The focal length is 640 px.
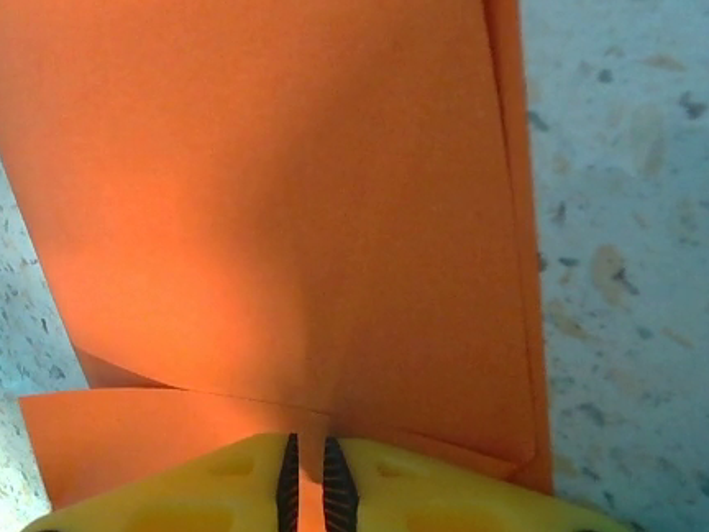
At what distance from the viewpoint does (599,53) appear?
0.180 feet

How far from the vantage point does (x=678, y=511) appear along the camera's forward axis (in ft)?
0.218

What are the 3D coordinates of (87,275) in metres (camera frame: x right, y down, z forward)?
(-0.050, 0.002, 0.118)

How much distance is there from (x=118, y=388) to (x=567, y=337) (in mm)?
91

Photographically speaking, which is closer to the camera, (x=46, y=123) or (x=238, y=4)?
(x=238, y=4)

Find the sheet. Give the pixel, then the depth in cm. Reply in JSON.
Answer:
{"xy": [273, 122], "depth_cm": 8.0}

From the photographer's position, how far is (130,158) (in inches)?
3.91

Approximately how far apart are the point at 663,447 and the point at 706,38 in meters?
0.038

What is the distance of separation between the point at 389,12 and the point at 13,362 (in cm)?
13.9

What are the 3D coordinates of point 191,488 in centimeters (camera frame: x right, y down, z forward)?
(-1.8, 2.5, 7.2)

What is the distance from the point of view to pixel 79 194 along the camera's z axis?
111 millimetres

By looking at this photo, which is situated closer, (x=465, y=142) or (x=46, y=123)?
(x=465, y=142)

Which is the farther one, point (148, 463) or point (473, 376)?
point (148, 463)

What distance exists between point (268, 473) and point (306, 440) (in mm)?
23

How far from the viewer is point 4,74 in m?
0.112

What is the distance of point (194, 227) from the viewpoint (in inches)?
3.77

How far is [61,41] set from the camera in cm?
9.9

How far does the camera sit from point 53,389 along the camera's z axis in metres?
0.149
